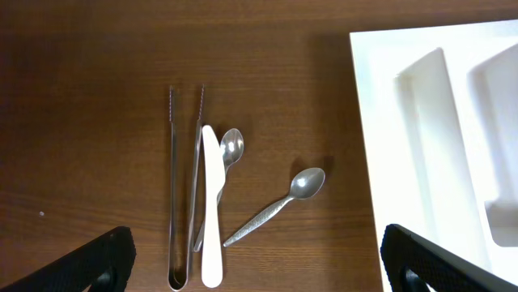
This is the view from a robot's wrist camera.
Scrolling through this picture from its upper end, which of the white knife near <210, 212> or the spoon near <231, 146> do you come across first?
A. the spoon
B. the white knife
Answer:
A. the spoon
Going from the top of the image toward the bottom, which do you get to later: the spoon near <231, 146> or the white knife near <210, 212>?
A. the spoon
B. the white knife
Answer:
B. the white knife
